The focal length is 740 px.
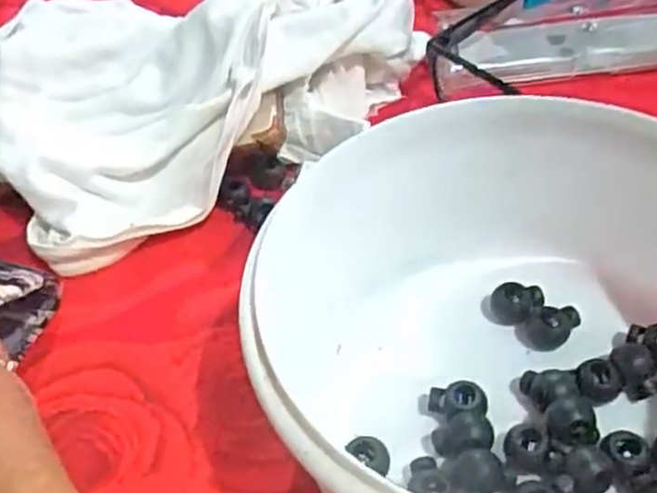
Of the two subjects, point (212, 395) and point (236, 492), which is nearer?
point (236, 492)

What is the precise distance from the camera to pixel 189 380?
0.28 metres

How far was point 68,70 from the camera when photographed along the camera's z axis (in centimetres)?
37.1

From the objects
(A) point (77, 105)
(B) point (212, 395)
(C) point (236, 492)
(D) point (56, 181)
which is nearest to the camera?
(C) point (236, 492)

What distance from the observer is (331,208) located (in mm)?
271

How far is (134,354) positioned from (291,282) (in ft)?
0.22

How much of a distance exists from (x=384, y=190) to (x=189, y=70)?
0.14 metres

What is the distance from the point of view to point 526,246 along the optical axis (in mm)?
300

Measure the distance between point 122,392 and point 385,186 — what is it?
125mm

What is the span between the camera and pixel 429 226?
11.46 inches

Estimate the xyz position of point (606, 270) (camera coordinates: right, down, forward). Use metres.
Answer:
(0.108, 0.009, 0.287)

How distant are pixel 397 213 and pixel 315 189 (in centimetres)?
3.9

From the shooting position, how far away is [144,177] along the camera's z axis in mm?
337

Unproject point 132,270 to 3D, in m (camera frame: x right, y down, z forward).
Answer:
(-0.085, 0.010, 0.322)

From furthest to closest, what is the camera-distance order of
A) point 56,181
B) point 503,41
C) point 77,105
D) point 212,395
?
point 503,41 → point 77,105 → point 56,181 → point 212,395

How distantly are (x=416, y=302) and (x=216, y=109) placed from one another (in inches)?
5.15

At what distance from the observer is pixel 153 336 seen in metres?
0.29

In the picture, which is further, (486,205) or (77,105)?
(77,105)

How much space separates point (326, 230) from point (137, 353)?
88 millimetres

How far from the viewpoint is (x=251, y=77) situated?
33.9cm

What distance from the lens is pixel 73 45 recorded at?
0.38m

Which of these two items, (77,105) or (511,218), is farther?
(77,105)

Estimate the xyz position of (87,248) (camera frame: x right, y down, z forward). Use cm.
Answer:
(-10.1, 0.1, 31.2)
